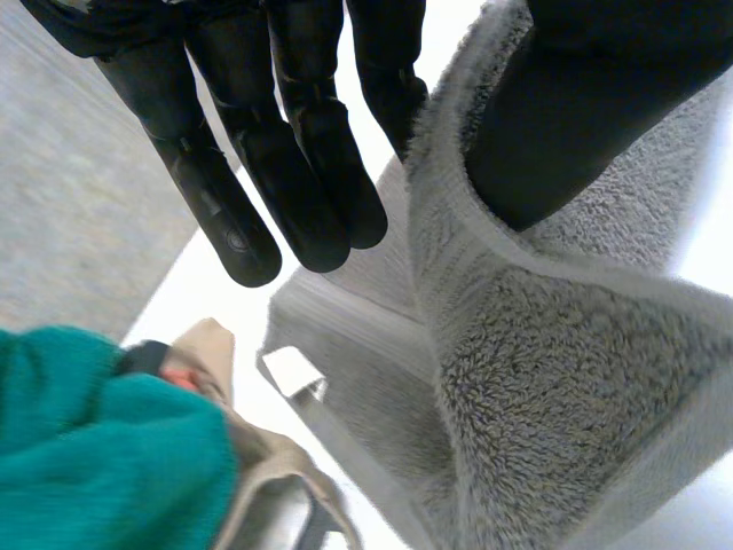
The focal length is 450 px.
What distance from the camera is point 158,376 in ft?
1.032

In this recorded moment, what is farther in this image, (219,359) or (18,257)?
(18,257)

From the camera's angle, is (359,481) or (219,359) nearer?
(359,481)

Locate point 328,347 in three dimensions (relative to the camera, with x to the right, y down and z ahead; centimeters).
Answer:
(-3.0, 5.2, 33.8)

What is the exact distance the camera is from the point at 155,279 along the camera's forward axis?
674mm

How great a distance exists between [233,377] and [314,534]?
7.22 inches

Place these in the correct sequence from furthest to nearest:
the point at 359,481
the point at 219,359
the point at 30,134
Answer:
1. the point at 30,134
2. the point at 219,359
3. the point at 359,481

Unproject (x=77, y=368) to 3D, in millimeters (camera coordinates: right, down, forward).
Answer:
(-178, 55, 273)

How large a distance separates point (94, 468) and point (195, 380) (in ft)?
0.666

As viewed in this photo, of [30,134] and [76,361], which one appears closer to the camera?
[76,361]

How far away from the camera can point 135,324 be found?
0.663 meters

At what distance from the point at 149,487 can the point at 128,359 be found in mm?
132

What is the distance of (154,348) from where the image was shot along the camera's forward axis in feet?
1.041

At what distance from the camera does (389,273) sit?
0.340 m

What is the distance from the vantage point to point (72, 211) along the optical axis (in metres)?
0.596

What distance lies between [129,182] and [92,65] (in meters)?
0.153

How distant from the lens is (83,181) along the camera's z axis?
23.55 inches

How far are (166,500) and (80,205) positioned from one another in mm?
527

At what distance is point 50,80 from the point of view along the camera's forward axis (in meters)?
0.560

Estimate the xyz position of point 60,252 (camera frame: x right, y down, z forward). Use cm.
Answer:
(-41.0, -3.5, 59.4)

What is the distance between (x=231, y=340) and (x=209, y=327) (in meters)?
0.025

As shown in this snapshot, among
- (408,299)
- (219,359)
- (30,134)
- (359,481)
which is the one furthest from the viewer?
(30,134)

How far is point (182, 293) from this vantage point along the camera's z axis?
0.595 metres
